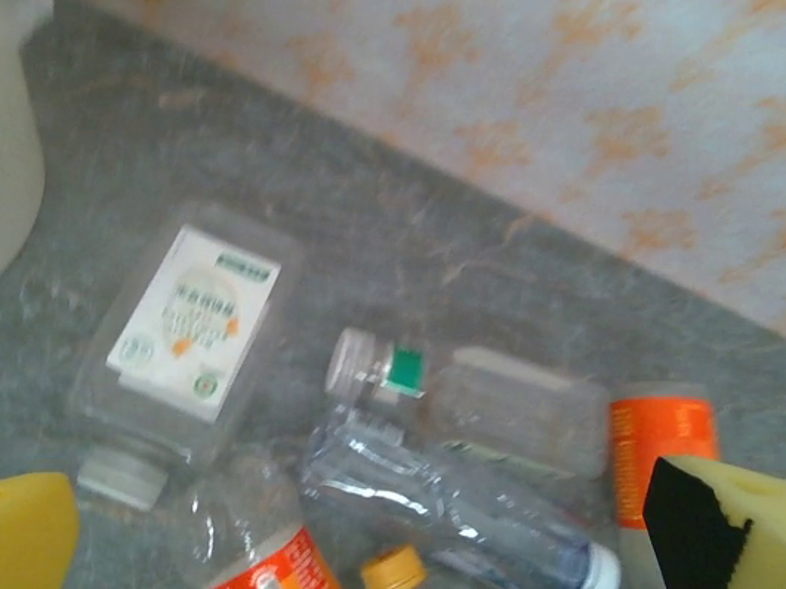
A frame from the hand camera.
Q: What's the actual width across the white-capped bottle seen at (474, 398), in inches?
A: 2.4 inches
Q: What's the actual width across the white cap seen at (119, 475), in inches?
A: 0.9 inches
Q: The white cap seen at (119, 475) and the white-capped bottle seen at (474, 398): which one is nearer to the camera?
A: the white cap
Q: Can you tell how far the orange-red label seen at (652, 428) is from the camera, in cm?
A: 34.2 centimetres
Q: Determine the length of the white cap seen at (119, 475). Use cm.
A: 3.9 centimetres
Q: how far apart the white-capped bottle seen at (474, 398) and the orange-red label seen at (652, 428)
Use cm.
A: 11.0 centimetres
